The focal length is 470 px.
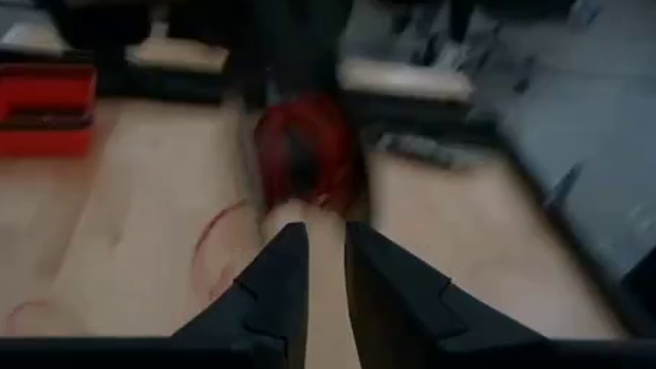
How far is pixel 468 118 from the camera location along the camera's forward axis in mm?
702

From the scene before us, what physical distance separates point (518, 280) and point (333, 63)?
41.8cm

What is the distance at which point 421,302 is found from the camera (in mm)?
69

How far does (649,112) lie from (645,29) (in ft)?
5.919

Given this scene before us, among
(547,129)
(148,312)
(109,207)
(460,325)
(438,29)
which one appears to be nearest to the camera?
(460,325)

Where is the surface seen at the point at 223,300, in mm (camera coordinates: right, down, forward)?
(-15, 17, 67)

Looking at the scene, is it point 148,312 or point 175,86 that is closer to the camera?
point 148,312

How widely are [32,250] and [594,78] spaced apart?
3582 mm

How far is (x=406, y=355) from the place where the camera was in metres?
0.068

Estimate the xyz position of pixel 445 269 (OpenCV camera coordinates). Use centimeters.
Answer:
(11.6, 8.4, 48.9)

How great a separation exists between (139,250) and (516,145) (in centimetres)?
51.2

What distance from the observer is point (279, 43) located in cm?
15.7

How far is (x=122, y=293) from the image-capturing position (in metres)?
0.379

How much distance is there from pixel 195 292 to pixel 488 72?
114.22 inches

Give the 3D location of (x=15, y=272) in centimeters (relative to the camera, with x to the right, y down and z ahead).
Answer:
(-26.2, 7.4, 36.8)

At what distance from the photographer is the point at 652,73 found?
3514 millimetres

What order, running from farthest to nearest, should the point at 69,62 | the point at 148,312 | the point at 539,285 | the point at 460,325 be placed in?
1. the point at 69,62
2. the point at 539,285
3. the point at 148,312
4. the point at 460,325

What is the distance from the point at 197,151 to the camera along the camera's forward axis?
53.7 cm

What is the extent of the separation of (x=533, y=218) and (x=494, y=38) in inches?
105.64

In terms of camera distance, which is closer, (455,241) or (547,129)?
(455,241)

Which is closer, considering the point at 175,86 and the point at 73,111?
the point at 73,111

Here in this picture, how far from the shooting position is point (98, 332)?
34.9 centimetres

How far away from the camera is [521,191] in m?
0.621
